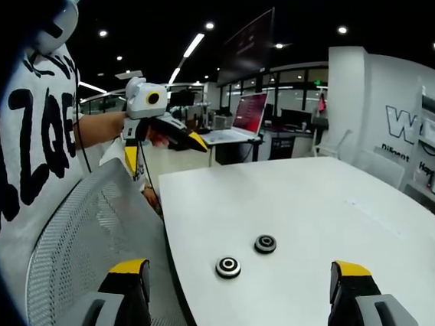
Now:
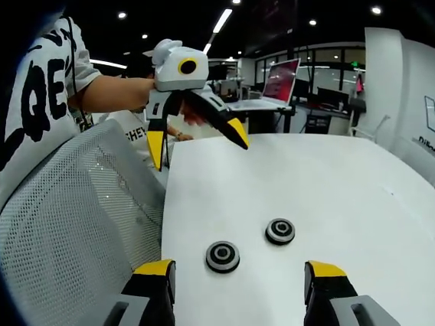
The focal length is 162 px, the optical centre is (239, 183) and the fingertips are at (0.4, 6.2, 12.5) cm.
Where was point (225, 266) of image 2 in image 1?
[231, 272]
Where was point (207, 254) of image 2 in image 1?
[216, 265]
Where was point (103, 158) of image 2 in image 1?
[116, 193]
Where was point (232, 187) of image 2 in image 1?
[219, 212]
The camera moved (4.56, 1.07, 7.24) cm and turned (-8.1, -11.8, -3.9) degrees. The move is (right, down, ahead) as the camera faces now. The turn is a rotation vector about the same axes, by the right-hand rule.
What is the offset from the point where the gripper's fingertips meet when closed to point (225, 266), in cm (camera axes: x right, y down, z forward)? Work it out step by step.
In image 1: (231, 272)
Lens distortion: large, but it mostly cancels out here
With the camera's turn undone = (231, 272) rotated by (8.1, 11.8, 3.9) degrees = (259, 245)
Parallax in x = 259 - 225 = 34 px
Pixels from centre = 259 - 239 = 20 px
Depth = (focal length * move right - pixels from centre * move ahead) / parallax = (162 * 4.56 - 20 * 7.24) / 34 = (738.72 - 144.8) / 34 = 593.92 / 34 = 17.5 cm
Right of the camera ~ -1.7 cm
Down from the camera ~ 9.9 cm
Offset = (right, down, depth) - fingertips = (-1.7, 9.9, 17.5) - (0.4, 6.2, 12.5) = (-2.1, 3.7, 5.0) cm
Between the fingers? no
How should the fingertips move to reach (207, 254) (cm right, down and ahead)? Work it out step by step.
In image 1: (216, 265)
Lens distortion: large, but it mostly cancels out here
With the camera's turn undone = (216, 265) rotated by (8.1, 11.8, 3.9) degrees = (246, 237)
Parallax in x = 246 - 207 = 39 px
Pixels from centre = 246 - 239 = 7 px
Depth = (focal length * move right - pixels from centre * move ahead) / parallax = (162 * 4.56 - 7 * 7.24) / 39 = (738.72 - 50.68) / 39 = 688.04 / 39 = 17.6 cm
Right of the camera ~ -3.9 cm
Down from the camera ~ 8.4 cm
Offset = (right, down, depth) - fingertips = (-3.9, 8.4, 17.6) - (0.4, 6.2, 12.5) = (-4.3, 2.2, 5.1) cm
Between the fingers? no
